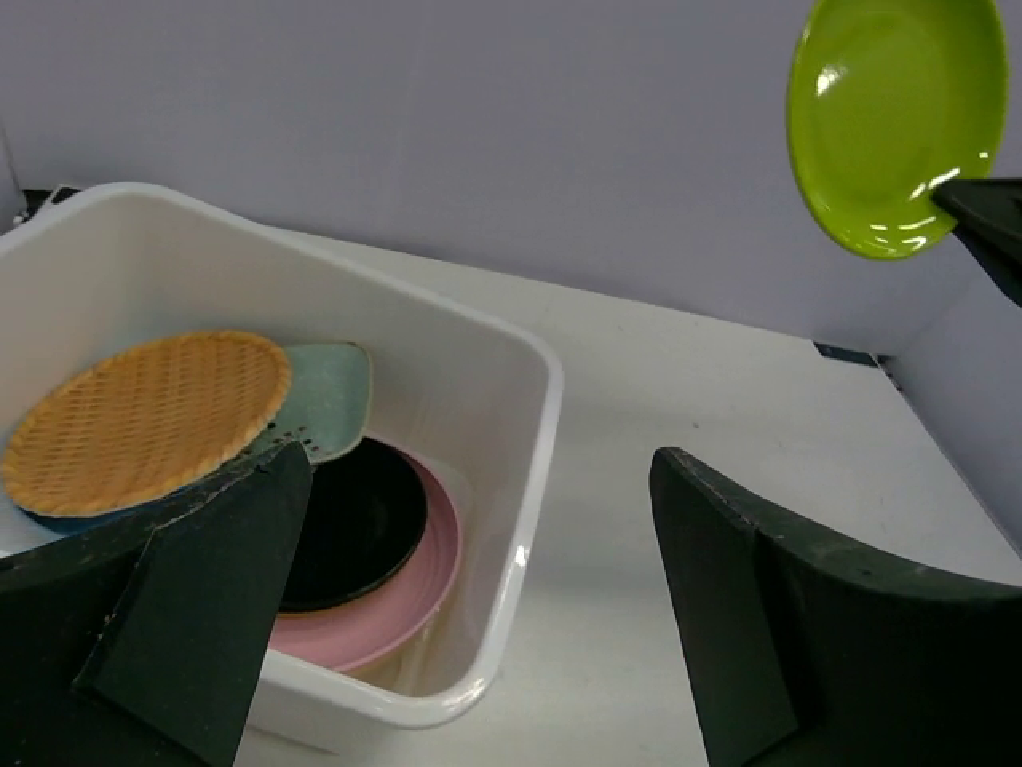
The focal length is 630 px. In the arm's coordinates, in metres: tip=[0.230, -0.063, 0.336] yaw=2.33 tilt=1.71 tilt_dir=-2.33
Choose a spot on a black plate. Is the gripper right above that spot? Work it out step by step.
Black plate: at (360, 520)
Spot straight below the gripper: (357, 710)
Gap right in the picture ≈ -0.010 m
Gap up in the picture ≈ 0.152 m
Picture right, in the arm's axes = (cos(yaw), sin(yaw)) = (cos(2.33), sin(2.33)) = (-0.688, 0.725)
Picture up, in the arm's axes = (-sin(yaw), cos(yaw)) = (-0.725, -0.688)
Move = gap right * picture right + gap up * picture up = -0.010 * (-0.688, 0.725) + 0.152 * (-0.725, -0.688) = (-0.103, -0.112) m
New position = tip + move = (0.230, -0.063) + (-0.103, -0.112) = (0.127, -0.175) m
Distance to move = sqrt((-0.103)^2 + (-0.112)^2) = 0.152 m
Lined up (within 0.02 m)? 0.152 >= 0.02, so no
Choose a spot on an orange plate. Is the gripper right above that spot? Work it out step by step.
Orange plate: at (152, 416)
Spot straight below the gripper: (357, 710)
Gap right in the picture ≈ -0.156 m
Gap up in the picture ≈ 0.185 m
Picture right, in the arm's axes = (cos(yaw), sin(yaw)) = (cos(2.33), sin(2.33)) = (-0.688, 0.725)
Picture up, in the arm's axes = (-sin(yaw), cos(yaw)) = (-0.725, -0.688)
Move = gap right * picture right + gap up * picture up = -0.156 * (-0.688, 0.725) + 0.185 * (-0.725, -0.688) = (-0.027, -0.240) m
New position = tip + move = (0.230, -0.063) + (-0.027, -0.240) = (0.203, -0.303) m
Distance to move = sqrt((-0.027)^2 + (-0.240)^2) = 0.242 m
Lined up (within 0.02 m)? 0.242 >= 0.02, so no
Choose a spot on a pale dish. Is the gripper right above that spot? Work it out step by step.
Pale dish: at (328, 392)
Spot straight below the gripper: (357, 710)
Gap right in the picture ≈ -0.052 m
Gap up in the picture ≈ 0.221 m
Picture right, in the arm's axes = (cos(yaw), sin(yaw)) = (cos(2.33), sin(2.33)) = (-0.688, 0.725)
Picture up, in the arm's axes = (-sin(yaw), cos(yaw)) = (-0.725, -0.688)
Move = gap right * picture right + gap up * picture up = -0.052 * (-0.688, 0.725) + 0.221 * (-0.725, -0.688) = (-0.124, -0.190) m
New position = tip + move = (0.230, -0.063) + (-0.124, -0.190) = (0.106, -0.253) m
Distance to move = sqrt((-0.124)^2 + (-0.190)^2) = 0.227 m
Lined up (within 0.02 m)? 0.227 >= 0.02, so no
